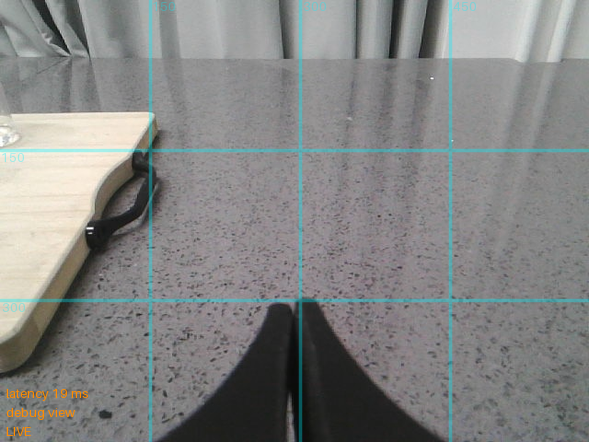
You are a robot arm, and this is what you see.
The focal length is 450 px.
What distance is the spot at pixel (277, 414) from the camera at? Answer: around 6.8 centimetres
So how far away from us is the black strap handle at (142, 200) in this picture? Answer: around 28.3 centimetres
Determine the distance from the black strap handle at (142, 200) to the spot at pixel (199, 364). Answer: around 13.2 centimetres
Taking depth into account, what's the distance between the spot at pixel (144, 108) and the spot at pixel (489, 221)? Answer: around 36.5 centimetres
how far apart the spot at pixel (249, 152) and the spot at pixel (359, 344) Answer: around 22.5 centimetres
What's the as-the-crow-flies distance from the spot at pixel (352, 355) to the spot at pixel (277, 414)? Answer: around 13.1 centimetres
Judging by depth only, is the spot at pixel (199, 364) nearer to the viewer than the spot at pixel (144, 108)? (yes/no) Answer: yes
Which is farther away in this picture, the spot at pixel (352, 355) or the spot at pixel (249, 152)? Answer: the spot at pixel (249, 152)
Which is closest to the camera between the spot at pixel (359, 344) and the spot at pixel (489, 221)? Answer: the spot at pixel (359, 344)
